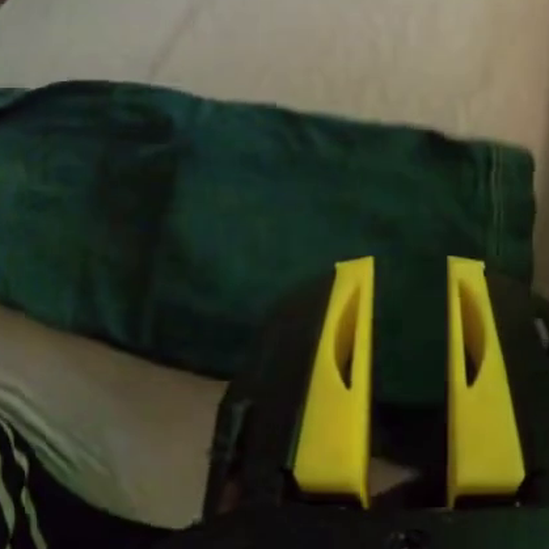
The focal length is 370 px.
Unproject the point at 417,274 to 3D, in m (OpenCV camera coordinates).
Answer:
(0.115, 0.000, 0.283)

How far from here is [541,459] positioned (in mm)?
50

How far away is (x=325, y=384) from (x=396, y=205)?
255 mm

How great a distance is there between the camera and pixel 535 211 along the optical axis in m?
0.28

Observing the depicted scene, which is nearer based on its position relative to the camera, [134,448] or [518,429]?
[518,429]

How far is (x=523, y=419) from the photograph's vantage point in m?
0.06

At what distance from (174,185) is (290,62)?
176 millimetres

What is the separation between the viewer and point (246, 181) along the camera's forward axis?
0.33m

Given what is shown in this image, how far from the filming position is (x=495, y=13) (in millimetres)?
327

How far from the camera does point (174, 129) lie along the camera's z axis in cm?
35.5

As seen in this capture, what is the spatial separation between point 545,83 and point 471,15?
0.13 m

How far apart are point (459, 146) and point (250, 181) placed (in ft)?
0.64

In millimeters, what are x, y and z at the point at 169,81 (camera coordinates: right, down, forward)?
(-131, -210, 390)

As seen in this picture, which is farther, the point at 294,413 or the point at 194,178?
the point at 194,178

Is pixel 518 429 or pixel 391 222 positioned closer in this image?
pixel 518 429

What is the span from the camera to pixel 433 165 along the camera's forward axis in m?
0.30

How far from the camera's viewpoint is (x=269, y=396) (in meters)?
0.08

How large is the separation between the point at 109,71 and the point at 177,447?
42.6 cm

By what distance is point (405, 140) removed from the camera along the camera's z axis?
0.31 metres

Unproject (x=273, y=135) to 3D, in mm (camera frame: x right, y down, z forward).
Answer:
(-6, -128, 337)

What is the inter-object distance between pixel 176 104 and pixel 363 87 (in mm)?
194
